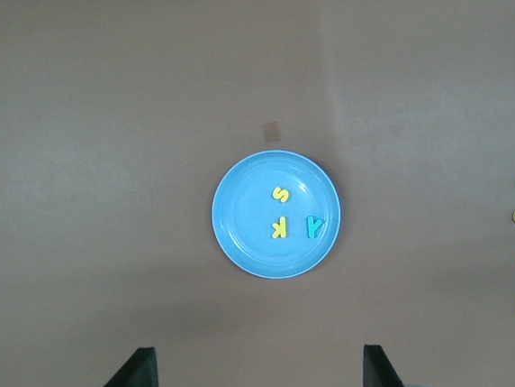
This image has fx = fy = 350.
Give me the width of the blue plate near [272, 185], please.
196 millimeters

